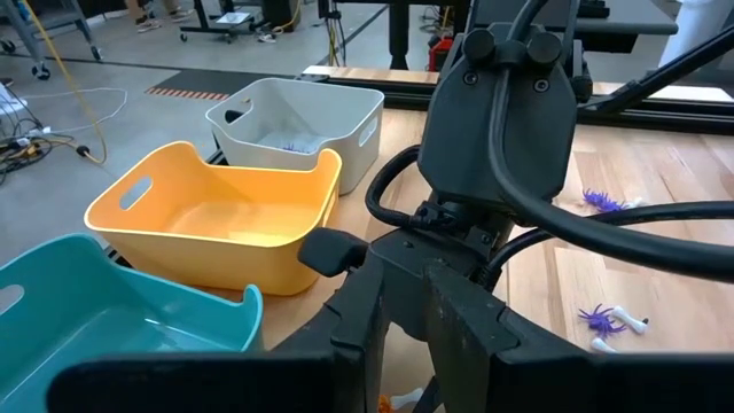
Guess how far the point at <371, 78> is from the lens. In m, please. 0.708
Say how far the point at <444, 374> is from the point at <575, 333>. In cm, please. 26.2
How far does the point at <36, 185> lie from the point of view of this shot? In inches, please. 79.6
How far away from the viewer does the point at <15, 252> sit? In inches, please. 63.9
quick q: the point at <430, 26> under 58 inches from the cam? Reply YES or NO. NO.
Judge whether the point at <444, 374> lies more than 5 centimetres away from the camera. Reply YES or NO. YES.
